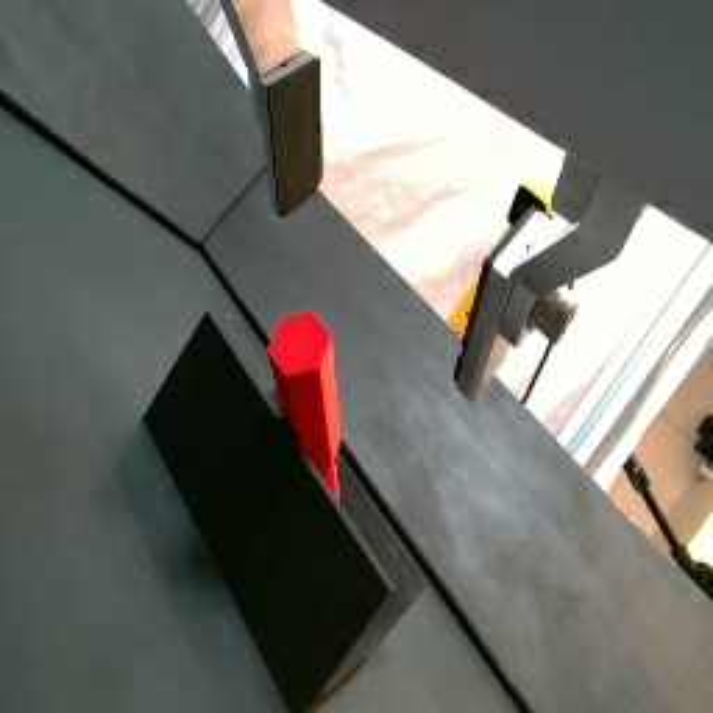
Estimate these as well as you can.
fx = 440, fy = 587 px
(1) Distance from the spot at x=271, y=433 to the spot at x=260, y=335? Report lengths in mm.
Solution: Approx. 315 mm
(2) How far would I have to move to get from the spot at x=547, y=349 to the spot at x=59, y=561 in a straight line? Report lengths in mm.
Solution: Approx. 534 mm
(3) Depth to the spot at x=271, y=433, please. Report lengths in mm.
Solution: Approx. 171 mm
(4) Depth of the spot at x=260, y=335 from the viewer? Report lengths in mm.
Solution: Approx. 476 mm
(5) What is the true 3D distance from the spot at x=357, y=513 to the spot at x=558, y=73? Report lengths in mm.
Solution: Approx. 193 mm
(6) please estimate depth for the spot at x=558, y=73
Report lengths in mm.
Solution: Approx. 61 mm
